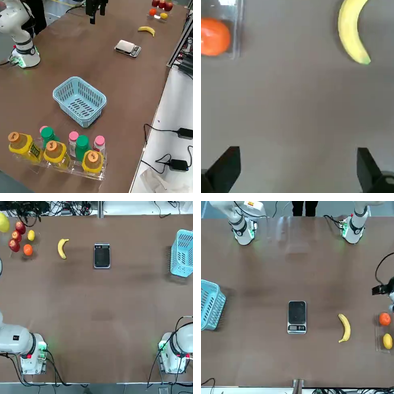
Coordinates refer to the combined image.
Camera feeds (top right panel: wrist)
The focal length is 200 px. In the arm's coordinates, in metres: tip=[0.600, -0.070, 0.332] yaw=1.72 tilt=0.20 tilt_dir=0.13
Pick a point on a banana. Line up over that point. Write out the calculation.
Banana: pixel (354, 22)
Where the gripper would land: (309, 61)
Offset right in the picture ≈ 0.093 m
Offset up in the picture ≈ 0.090 m
Picture right, in the arm's axes = (cos(yaw), sin(yaw)) = (cos(1.72), sin(1.72)) = (-0.149, 0.989)
Picture up, in the arm's axes = (-sin(yaw), cos(yaw)) = (-0.989, -0.149)
Move = offset right * picture right + offset up * picture up = 0.093 * (-0.149, 0.989) + 0.090 * (-0.989, -0.149) = (-0.103, 0.079) m
Target = tip + move = (0.600, -0.070) + (-0.103, 0.079) = (0.497, 0.009) m
Distance to move = sqrt((-0.103)^2 + 0.079^2) = 0.130 m
Lined up to begin with (within 0.02 m)? 0.130 >= 0.02, so no
